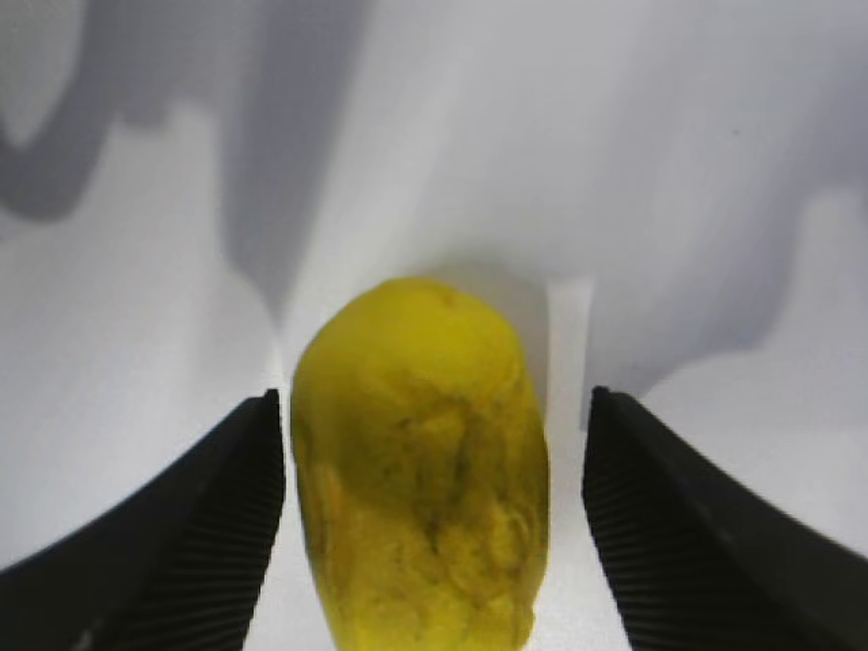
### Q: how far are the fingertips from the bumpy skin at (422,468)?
The distance separating the bumpy skin at (422,468) from the fingertips is 0.6 in.

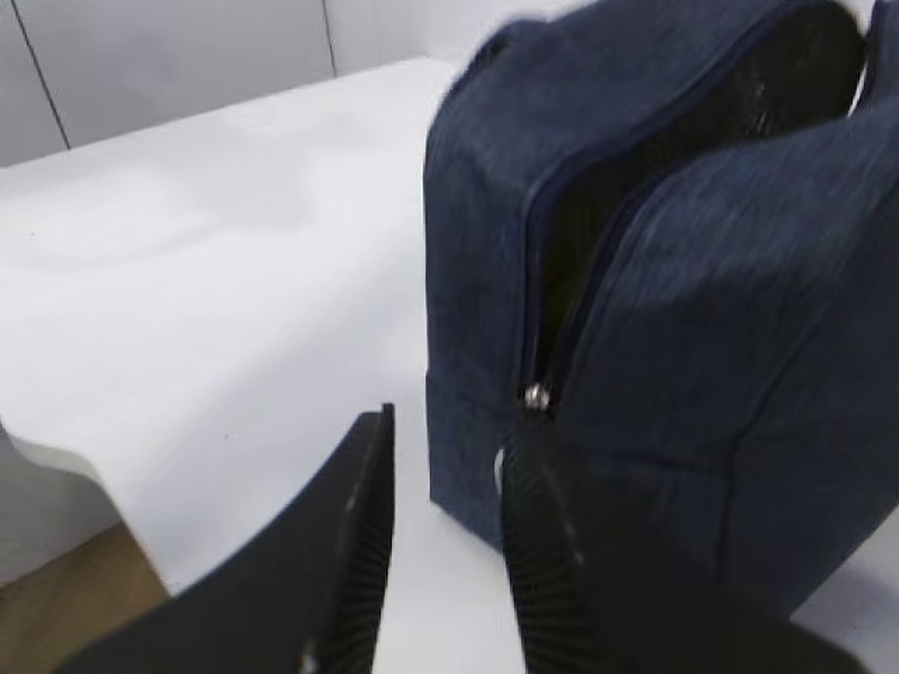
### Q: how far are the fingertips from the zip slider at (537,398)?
The distance separating the zip slider at (537,398) from the fingertips is 3.0 in.

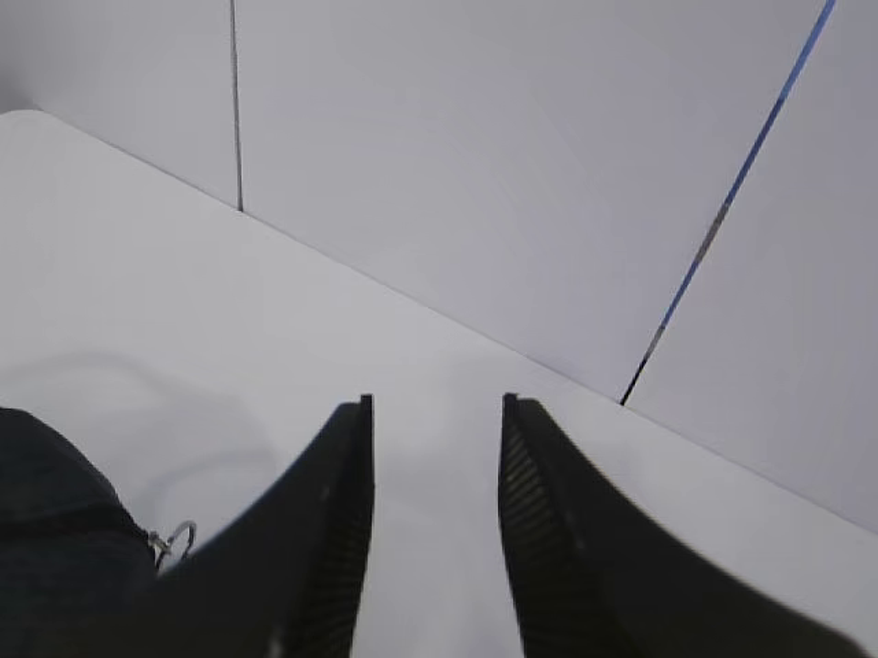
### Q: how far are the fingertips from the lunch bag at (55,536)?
The distance separating the lunch bag at (55,536) from the fingertips is 6.8 in.

